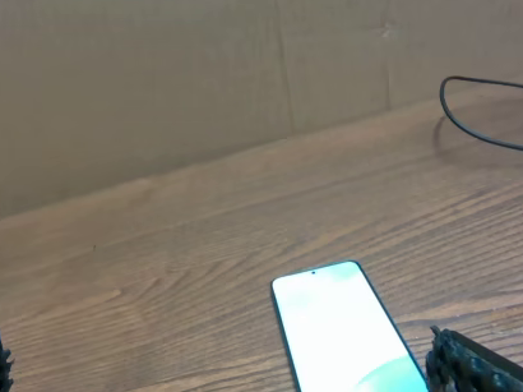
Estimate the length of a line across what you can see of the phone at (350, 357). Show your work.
Actual size ≈ 7.2 cm
Edge pixels: (295, 372), (404, 344)
Apparent size = √((404 - 295)² + (372 - 344)²) = 113 px
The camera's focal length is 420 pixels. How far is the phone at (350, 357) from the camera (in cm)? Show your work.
Depth = focal length · actual size / apparent size = 420 · 7.2 / 113 = 26.8 cm
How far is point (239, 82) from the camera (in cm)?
59.0
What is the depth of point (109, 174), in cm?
64.9
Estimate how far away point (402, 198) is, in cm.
41.9
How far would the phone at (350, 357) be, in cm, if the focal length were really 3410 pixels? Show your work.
Depth = focal length · actual size / apparent size = 3410 · 7.2 / 113 = 217.3 cm
